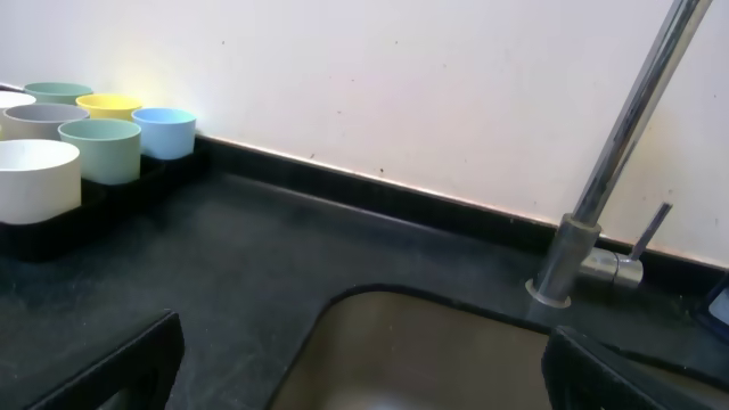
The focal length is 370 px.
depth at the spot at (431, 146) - 0.477 m
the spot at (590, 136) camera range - 0.431 m
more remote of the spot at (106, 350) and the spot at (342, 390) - the spot at (342, 390)
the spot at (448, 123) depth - 0.463 m
